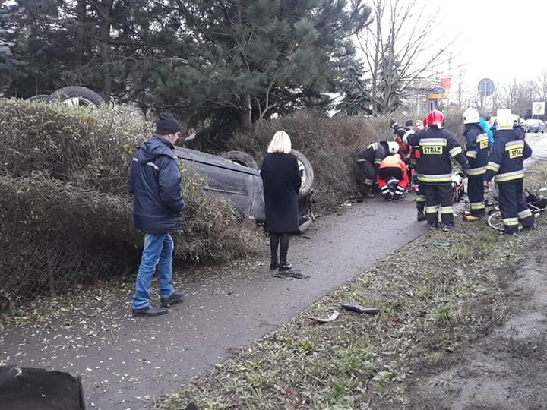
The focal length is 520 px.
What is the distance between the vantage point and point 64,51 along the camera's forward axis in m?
11.1

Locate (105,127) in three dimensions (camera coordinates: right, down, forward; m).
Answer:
(-1.73, -0.80, 5.41)

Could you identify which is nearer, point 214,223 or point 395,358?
point 395,358

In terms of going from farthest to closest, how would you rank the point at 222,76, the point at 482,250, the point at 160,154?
the point at 222,76
the point at 482,250
the point at 160,154

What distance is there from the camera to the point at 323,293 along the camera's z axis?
5606 millimetres

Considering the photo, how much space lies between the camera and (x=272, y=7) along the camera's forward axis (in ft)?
32.0

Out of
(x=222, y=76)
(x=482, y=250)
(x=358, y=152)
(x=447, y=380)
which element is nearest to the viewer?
(x=447, y=380)

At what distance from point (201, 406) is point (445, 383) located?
1722 mm

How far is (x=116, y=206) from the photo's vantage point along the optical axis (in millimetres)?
5250

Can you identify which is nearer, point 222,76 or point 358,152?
point 222,76

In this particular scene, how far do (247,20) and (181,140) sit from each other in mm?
3688

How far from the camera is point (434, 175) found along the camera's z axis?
8.56 metres

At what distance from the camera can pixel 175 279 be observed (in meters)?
6.12

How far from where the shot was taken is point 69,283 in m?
5.55

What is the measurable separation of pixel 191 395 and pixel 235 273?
9.08 feet

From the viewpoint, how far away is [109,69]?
10689 millimetres

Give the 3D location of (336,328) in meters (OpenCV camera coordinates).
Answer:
(0.58, 1.12, 4.67)

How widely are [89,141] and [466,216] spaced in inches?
275

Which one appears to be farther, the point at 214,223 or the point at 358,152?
the point at 358,152

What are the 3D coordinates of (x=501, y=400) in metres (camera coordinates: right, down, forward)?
(1.52, 1.30, 3.37)

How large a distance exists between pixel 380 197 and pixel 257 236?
18.5 ft

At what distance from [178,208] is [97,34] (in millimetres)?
7748

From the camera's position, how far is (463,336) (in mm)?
4409
